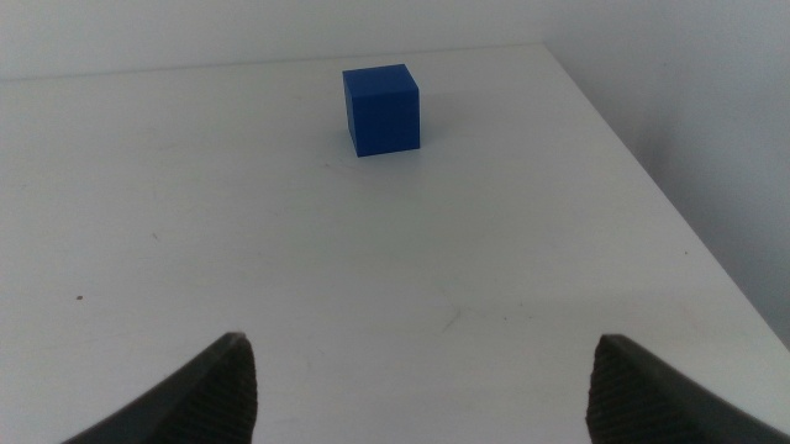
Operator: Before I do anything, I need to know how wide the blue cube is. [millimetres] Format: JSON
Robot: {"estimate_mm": 55}
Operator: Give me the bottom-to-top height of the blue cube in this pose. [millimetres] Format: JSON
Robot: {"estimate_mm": 52}
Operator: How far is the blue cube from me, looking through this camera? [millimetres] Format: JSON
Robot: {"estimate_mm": 421}
